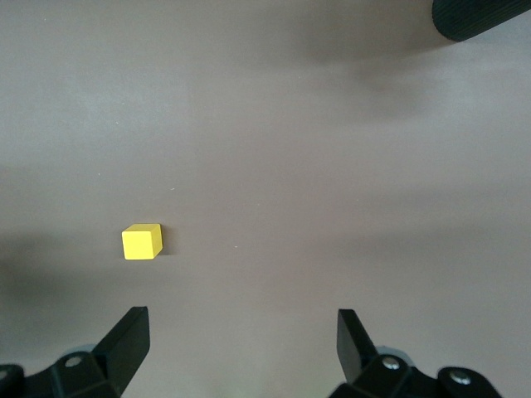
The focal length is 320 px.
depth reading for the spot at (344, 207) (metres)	0.565
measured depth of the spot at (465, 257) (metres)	0.581
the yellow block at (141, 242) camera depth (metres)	0.528
